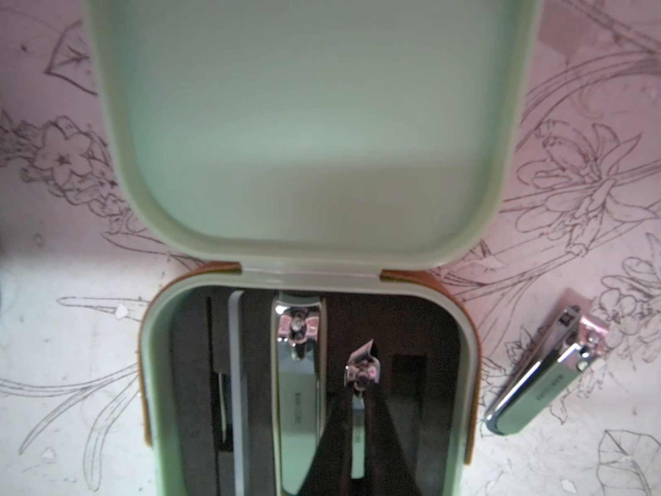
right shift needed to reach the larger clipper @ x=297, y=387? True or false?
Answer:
False
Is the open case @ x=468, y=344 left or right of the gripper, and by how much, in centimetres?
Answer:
Right: 3.5 cm
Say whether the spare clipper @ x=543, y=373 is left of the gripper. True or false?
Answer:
False
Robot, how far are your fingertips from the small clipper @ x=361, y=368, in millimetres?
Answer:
10 mm
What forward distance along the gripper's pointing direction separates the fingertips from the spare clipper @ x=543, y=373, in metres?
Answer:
0.009 m
